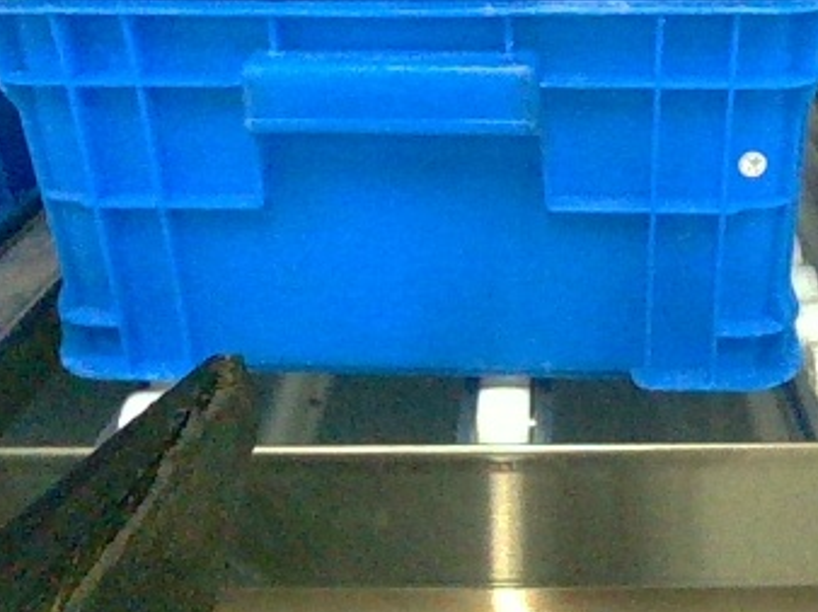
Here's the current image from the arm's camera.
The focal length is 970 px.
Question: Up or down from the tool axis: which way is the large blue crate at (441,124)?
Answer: down

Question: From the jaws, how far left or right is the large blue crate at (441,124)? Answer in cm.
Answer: left by 5.1

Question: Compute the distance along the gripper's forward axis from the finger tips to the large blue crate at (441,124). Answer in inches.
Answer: 8.7

